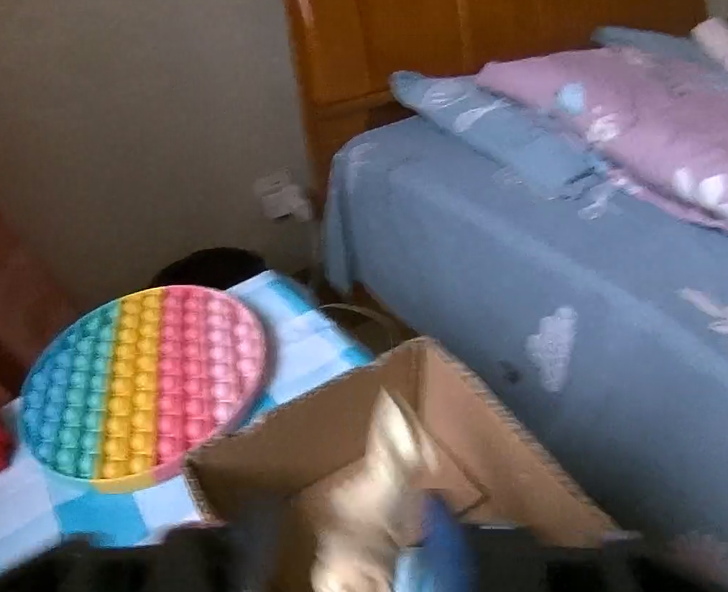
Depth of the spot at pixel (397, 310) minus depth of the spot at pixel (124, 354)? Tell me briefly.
Estimated 63.9 centimetres.
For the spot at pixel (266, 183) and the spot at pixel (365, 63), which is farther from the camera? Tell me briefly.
That's the spot at pixel (266, 183).
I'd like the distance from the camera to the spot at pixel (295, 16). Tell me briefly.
The depth is 89.0 centimetres.
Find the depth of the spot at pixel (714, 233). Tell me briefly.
The depth is 66.2 centimetres.
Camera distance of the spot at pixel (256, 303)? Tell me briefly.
Roughly 43.1 centimetres.
